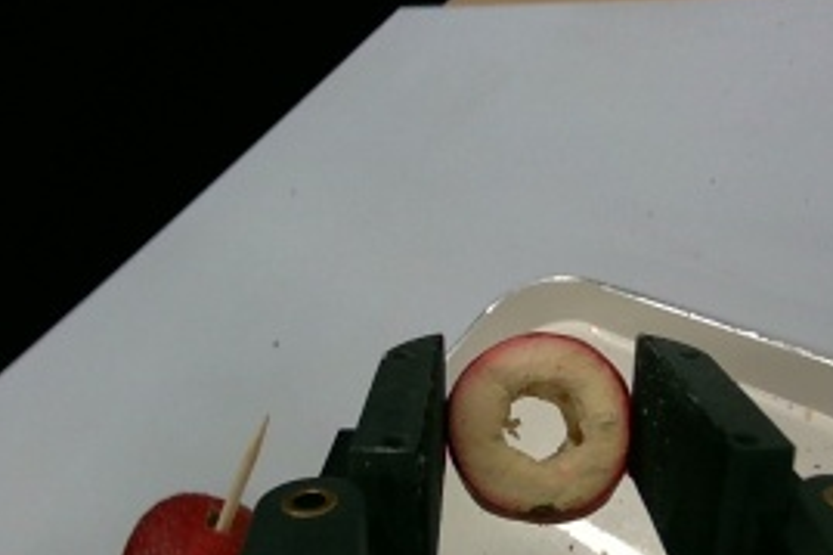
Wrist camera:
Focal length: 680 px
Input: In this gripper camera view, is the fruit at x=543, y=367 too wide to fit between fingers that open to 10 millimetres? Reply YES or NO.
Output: YES
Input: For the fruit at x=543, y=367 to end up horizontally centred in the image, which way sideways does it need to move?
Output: left
